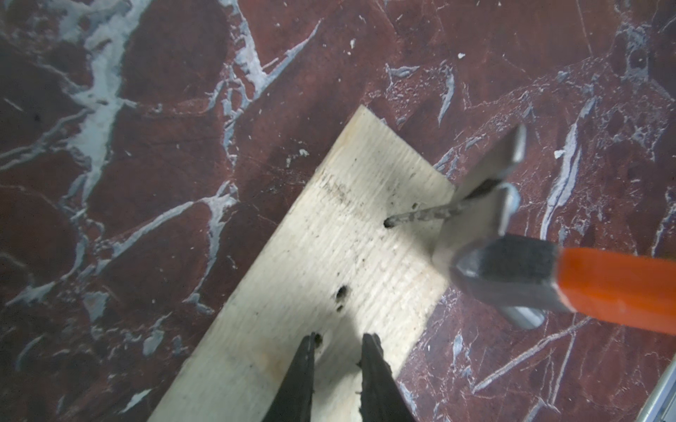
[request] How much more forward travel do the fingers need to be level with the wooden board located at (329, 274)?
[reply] 1.5 centimetres
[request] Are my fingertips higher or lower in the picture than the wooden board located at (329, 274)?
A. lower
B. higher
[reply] A
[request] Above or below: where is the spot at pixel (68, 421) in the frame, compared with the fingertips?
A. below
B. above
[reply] A
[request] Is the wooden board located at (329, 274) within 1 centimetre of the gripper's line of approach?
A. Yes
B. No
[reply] B
